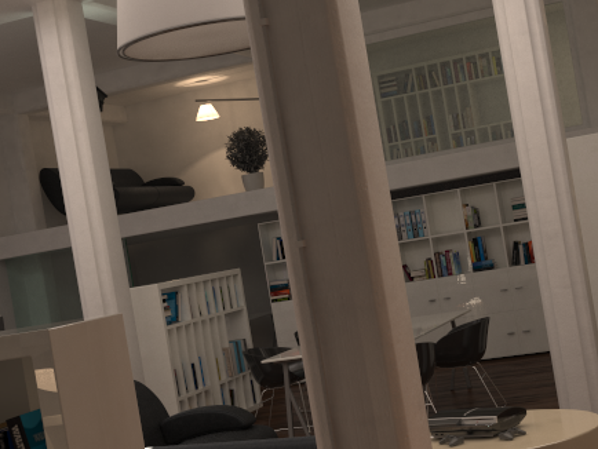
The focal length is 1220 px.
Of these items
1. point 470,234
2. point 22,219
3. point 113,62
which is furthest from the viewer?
point 22,219

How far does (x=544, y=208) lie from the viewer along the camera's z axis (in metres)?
11.1

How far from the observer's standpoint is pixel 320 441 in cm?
519

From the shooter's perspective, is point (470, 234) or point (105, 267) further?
point (470, 234)

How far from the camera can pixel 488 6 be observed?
57.8 feet

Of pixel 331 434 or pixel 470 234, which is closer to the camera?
pixel 331 434

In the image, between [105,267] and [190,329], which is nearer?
[105,267]

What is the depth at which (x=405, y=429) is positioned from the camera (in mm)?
5089

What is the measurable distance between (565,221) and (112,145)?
47.2 ft

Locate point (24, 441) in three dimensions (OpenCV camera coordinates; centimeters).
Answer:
(-98, 77, 433)

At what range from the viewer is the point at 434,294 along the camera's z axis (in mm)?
17535

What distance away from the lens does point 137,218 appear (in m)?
18.6

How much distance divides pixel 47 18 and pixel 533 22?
5015 millimetres

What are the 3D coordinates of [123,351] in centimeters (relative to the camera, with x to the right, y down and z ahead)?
(-68, 49, 471)

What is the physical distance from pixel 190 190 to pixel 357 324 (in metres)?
18.2

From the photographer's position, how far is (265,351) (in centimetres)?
1394

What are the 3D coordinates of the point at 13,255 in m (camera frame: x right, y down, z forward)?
(-4.54, 0.49, 19.41)

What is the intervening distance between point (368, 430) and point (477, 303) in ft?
40.8

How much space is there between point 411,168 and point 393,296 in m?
12.0

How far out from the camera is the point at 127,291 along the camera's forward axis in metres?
13.0

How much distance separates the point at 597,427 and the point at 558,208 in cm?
340

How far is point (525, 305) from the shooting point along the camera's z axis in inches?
674

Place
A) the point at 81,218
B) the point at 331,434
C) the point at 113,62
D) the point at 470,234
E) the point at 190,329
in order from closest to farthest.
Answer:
the point at 331,434 → the point at 81,218 → the point at 190,329 → the point at 470,234 → the point at 113,62
